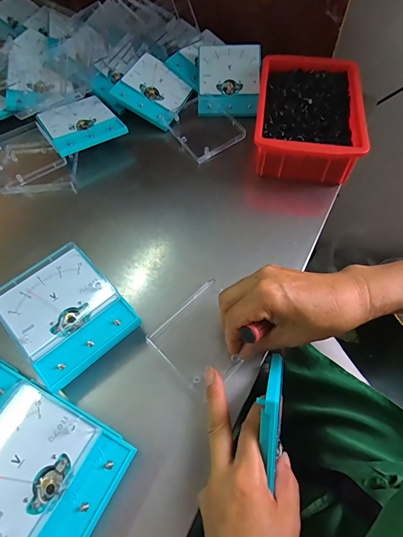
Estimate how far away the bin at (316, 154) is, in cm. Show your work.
Edges: (312, 57), (312, 182)
Actual size ≈ 17.7 cm
Size in pixels = 182 - 57 = 125 px
Focal length ≈ 330 px
Depth = focal length * actual size / size in pixels = 330 * 17.7 / 125 = 46.7 cm
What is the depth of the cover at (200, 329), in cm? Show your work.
Edges: (153, 348), (220, 287)
Actual size ≈ 9.2 cm
Size in pixels = sqrt((220 - 153)^2 + (348 - 287)^2) = 91 px
Depth = focal length * actual size / size in pixels = 330 * 9.2 / 91 = 33.4 cm
